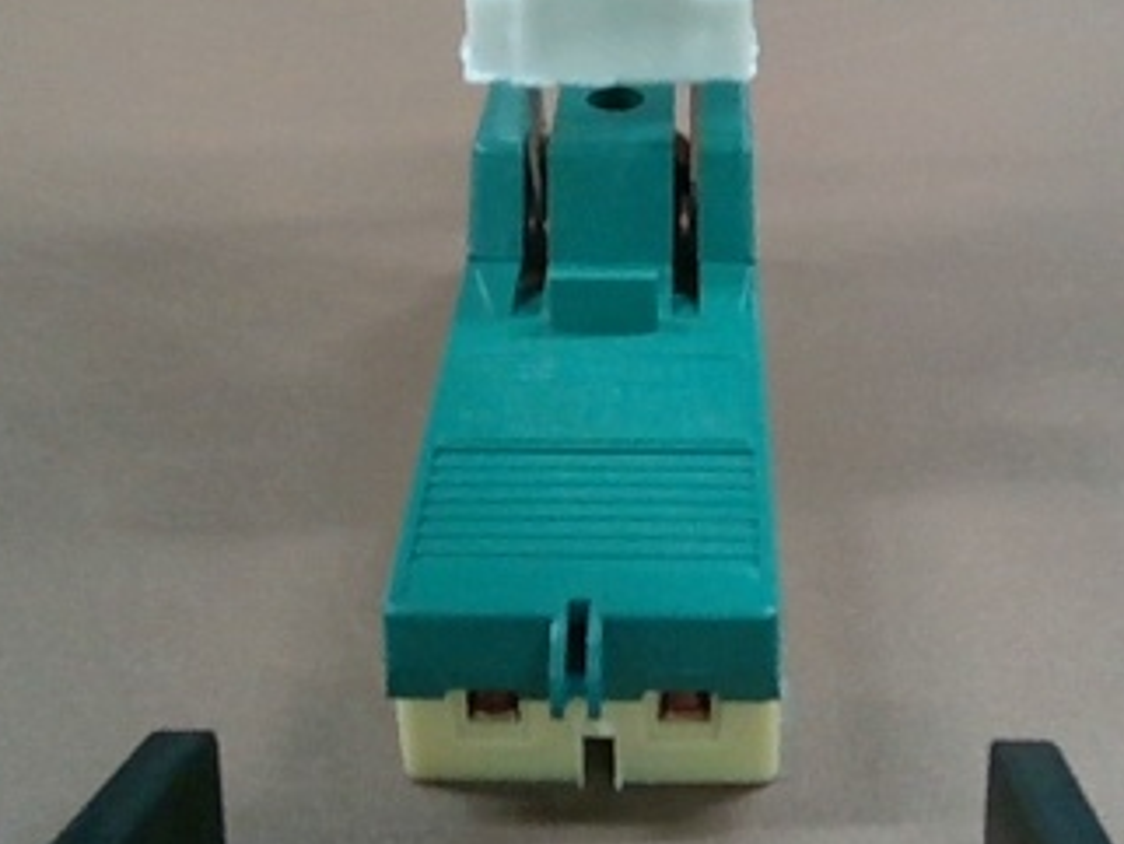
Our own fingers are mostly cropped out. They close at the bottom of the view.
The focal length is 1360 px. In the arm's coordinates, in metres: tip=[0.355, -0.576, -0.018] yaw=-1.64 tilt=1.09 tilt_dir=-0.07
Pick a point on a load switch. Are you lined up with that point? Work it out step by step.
Load switch: at (586, 509)
Going straight down, the gripper lands at: (601, 825)
Error right in the picture ≈ -0.001 m
Error up in the picture ≈ 0.015 m
Picture right, in the arm's axes = (cos(yaw), sin(yaw)) = (cos(-1.64), sin(-1.64)) = (-0.069, -0.998)
Picture up, in the arm's axes = (-sin(yaw), cos(yaw)) = (0.998, -0.069)
Move = error right * picture right + error up * picture up = -0.001 * (-0.069, -0.998) + 0.015 * (0.998, -0.069) = (0.015, 0.000) m
Goal = tip + move = (0.355, -0.576) + (0.015, 0.000) = (0.370, -0.576) m
Length of the move = sqrt(0.015^2 + 0.000^2) = 0.015 m
Lined up (within 0.02 m)? 0.015 < 0.02, so yes
